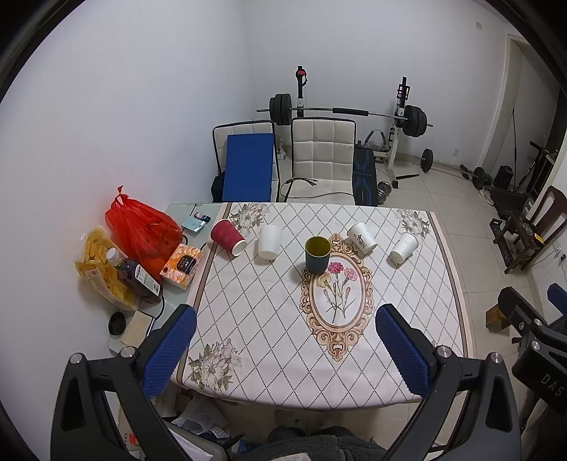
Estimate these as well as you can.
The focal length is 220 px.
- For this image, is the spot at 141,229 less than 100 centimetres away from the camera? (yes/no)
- Yes.
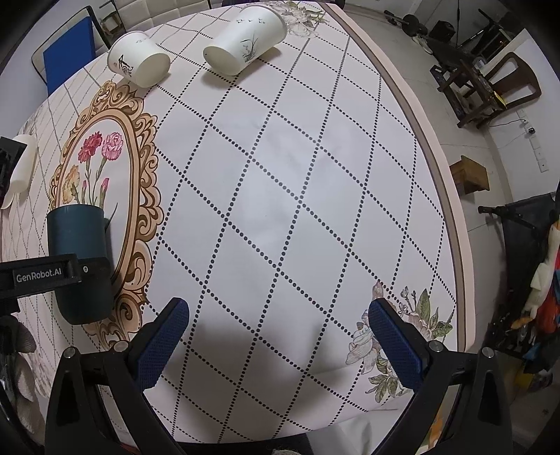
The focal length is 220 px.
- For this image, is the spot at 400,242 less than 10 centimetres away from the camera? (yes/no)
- No.
